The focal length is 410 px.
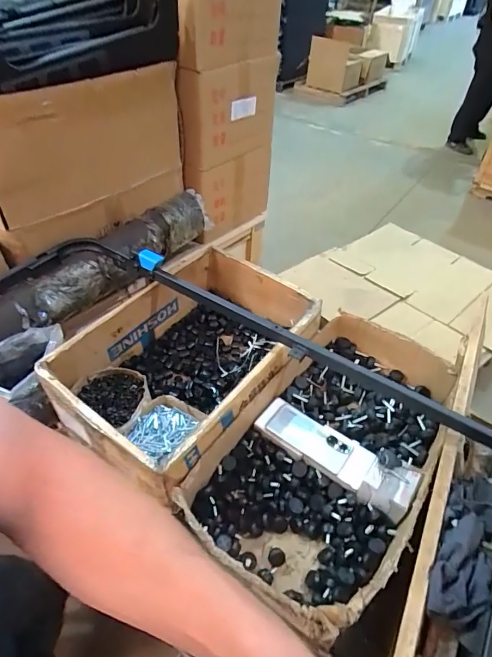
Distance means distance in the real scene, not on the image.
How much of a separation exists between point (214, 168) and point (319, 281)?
96.5cm

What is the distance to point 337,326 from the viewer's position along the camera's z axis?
978mm

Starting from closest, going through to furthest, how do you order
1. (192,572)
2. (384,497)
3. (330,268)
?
(192,572), (384,497), (330,268)

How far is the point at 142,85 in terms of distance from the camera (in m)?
0.97

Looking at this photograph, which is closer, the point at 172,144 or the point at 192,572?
the point at 192,572

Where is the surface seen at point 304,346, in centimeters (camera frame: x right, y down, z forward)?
(11.0, 3.3, 77.3)

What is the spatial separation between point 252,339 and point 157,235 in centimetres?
38.7

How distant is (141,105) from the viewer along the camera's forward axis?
981 millimetres

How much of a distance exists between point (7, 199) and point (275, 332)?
0.71m

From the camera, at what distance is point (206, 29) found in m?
1.01

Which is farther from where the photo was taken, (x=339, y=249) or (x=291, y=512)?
(x=339, y=249)

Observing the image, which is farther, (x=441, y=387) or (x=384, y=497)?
(x=441, y=387)

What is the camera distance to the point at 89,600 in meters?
0.34

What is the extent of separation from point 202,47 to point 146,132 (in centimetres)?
28.1

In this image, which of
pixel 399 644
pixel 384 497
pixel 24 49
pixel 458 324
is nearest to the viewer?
pixel 399 644

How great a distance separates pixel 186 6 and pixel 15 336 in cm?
87.0

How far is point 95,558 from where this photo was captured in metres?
0.32

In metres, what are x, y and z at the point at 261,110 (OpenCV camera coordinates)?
(0.048, -0.680, 1.278)

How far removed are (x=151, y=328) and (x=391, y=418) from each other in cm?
59.6

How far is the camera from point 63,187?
0.99 metres

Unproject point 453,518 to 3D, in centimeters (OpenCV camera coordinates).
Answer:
(30.2, 27.7, 59.8)

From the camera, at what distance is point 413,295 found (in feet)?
6.68

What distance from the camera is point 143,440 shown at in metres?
0.78
